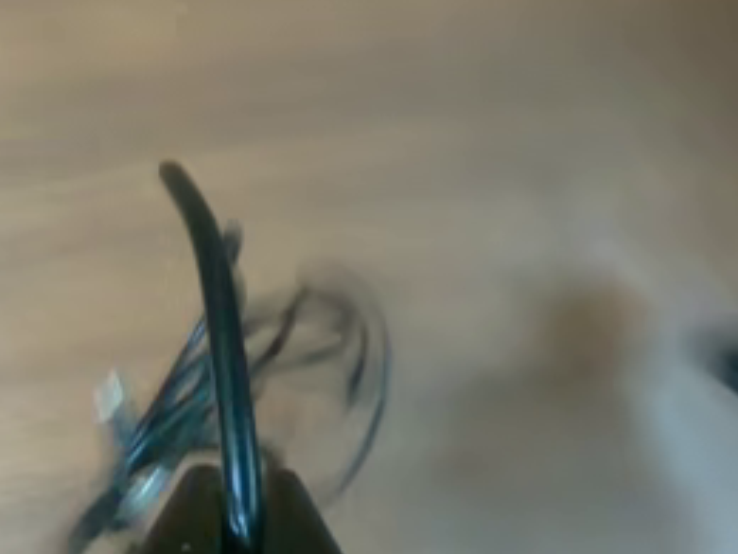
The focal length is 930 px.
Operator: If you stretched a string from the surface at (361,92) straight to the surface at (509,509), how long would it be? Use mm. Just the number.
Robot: 238
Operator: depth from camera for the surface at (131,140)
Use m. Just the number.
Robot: 0.473
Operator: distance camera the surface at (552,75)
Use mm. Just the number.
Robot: 571
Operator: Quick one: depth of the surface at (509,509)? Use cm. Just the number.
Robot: 50.1
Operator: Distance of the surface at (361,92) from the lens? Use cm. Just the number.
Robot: 52.5
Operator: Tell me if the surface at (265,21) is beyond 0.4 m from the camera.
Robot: Yes
